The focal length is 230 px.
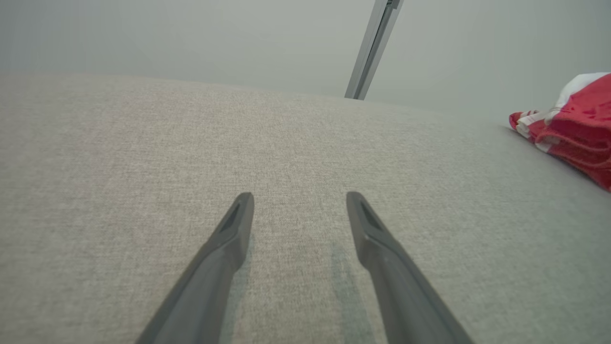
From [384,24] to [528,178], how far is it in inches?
18.58

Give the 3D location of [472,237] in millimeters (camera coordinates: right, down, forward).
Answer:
(107, 35, 147)

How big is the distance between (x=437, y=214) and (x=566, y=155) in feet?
0.947

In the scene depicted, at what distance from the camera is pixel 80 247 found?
9.8cm

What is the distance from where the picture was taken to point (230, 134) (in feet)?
0.605

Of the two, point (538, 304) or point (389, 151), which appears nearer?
point (538, 304)

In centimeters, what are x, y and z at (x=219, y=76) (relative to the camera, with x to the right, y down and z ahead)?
(-19.5, -24.1, 52.3)

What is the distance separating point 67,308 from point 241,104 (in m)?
0.199

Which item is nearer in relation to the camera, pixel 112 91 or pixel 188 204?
pixel 188 204

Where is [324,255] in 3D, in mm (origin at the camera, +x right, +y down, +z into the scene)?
(10, 37, 117)

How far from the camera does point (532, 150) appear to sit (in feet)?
0.968

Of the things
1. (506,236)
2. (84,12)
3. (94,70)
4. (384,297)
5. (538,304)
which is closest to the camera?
(384,297)

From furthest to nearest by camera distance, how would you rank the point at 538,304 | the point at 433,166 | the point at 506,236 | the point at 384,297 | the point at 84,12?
the point at 84,12
the point at 433,166
the point at 506,236
the point at 538,304
the point at 384,297

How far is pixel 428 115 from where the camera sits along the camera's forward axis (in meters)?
0.322

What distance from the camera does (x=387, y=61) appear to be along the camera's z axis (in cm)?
58.9

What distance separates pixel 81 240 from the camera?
100 mm

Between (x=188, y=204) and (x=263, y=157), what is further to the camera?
(x=263, y=157)

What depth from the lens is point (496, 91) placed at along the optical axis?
69.6 cm

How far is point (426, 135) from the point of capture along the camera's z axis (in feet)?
0.840

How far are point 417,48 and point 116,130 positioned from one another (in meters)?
0.663

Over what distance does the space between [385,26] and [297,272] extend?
2.016 ft

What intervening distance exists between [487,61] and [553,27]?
0.621ft

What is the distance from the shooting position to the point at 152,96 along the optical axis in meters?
0.212
